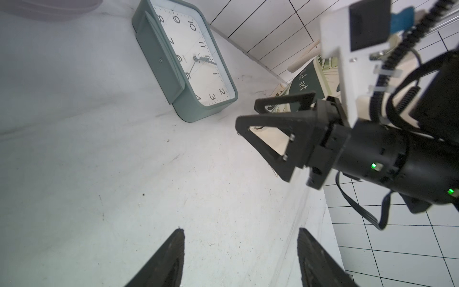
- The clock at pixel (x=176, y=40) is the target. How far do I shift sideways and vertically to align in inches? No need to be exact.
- 3 inches to the left, then 4 inches up
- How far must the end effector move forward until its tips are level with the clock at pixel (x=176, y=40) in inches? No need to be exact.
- ~7 inches
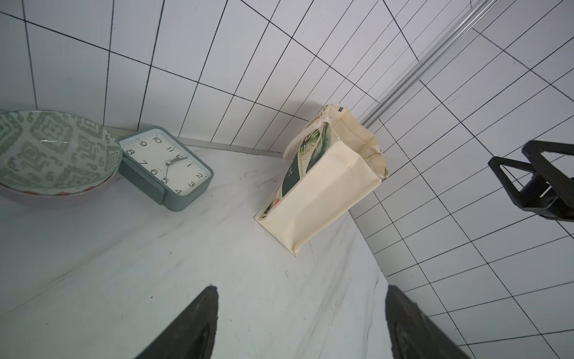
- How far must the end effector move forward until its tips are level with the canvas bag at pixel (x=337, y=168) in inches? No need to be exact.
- ~11 inches
